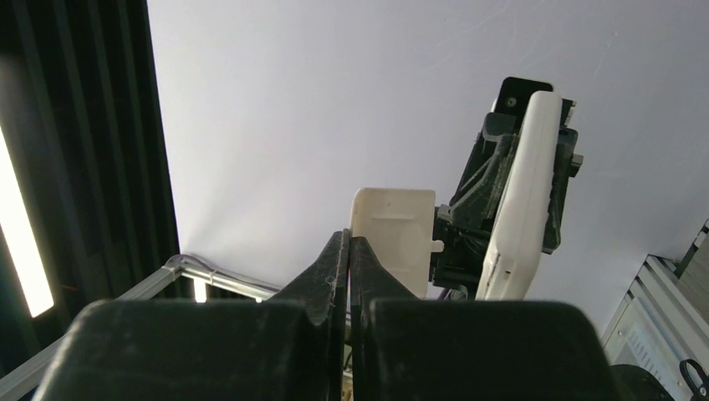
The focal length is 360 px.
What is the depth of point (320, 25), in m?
0.576
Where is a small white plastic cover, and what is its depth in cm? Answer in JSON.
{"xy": [512, 255], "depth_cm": 13.0}
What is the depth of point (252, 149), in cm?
70.8
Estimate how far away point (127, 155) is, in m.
2.347
